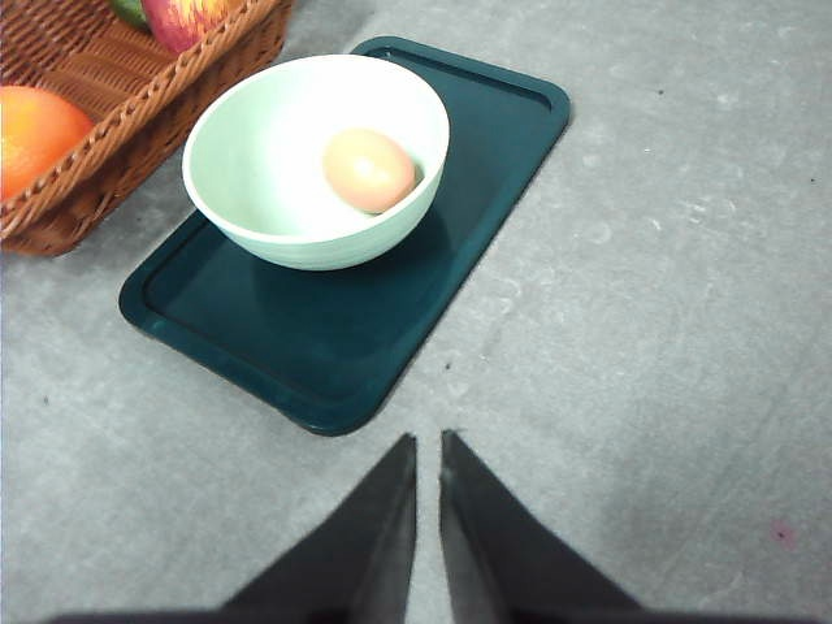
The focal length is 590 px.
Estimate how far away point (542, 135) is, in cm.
36.3
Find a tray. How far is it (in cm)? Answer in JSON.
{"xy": [319, 343], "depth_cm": 30.3}
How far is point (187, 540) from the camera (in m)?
0.260
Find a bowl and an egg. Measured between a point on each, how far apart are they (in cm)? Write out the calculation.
Bowl: pixel (252, 161), depth ≈ 33.3 cm
Egg: pixel (368, 168), depth ≈ 30.7 cm
Gap across the image ≈ 6.9 cm
Depth gap = 33.3 − 30.7 = 2.6 cm
Straight-line distance = √(gap across the image² + depth gap²) = √(6.9² + 2.6²) = 7.4 cm
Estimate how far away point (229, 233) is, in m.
0.275
